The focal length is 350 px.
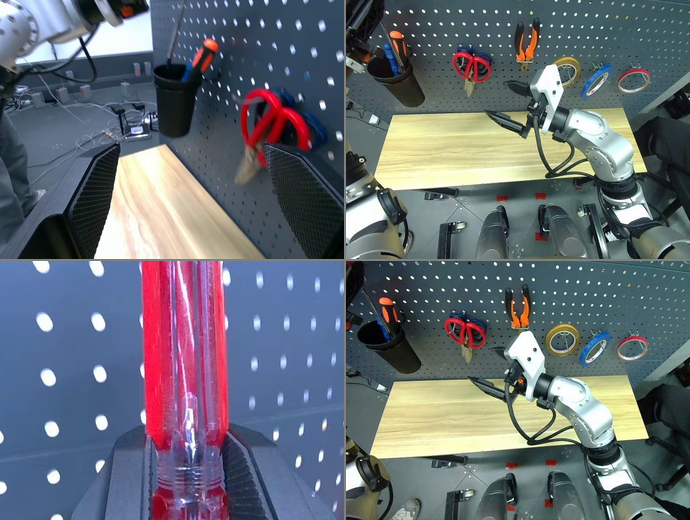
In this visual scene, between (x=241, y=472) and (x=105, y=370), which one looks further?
(x=105, y=370)

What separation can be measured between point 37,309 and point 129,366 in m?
0.051

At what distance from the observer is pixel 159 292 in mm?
95

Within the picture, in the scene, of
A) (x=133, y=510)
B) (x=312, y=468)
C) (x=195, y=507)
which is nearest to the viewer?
(x=133, y=510)

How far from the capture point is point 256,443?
0.085 meters

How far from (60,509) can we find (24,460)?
0.034 metres

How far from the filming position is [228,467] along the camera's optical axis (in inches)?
3.69

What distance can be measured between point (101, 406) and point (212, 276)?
97 mm

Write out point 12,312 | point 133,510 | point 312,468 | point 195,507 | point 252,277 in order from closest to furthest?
1. point 133,510
2. point 195,507
3. point 12,312
4. point 252,277
5. point 312,468

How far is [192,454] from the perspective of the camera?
9.3 centimetres

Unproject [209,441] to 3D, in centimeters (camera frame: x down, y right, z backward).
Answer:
(1.4, 1.0, -9.4)

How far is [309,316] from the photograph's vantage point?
8.83 inches

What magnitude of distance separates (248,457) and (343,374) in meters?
0.204

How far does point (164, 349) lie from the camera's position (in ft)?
0.309

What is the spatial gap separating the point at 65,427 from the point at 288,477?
0.394ft

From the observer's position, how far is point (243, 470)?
0.257 ft

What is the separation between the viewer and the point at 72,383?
16.2cm

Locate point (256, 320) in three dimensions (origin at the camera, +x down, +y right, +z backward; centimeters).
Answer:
(-4.1, 4.9, -20.4)

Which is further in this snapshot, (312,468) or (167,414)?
(312,468)

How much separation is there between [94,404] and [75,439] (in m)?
0.020

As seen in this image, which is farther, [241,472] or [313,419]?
[313,419]

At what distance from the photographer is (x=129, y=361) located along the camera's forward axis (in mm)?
174

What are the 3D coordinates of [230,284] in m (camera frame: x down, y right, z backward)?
(-0.059, 0.032, -0.191)
